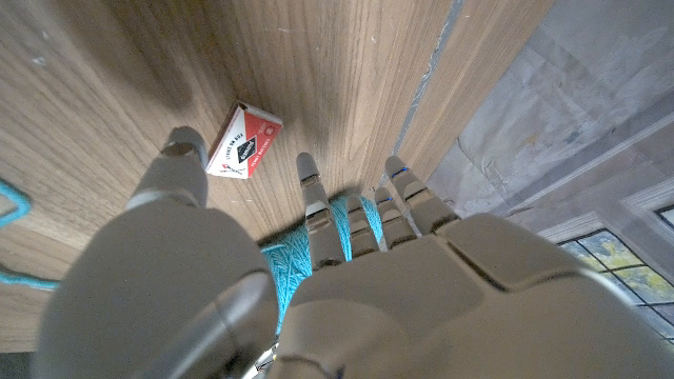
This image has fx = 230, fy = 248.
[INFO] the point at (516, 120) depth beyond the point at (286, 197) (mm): 170
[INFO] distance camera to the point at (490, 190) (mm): 568
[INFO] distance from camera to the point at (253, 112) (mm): 158
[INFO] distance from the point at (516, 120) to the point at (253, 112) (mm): 518
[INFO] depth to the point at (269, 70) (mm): 154
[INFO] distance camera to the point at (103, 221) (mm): 162
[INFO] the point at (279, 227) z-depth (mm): 338
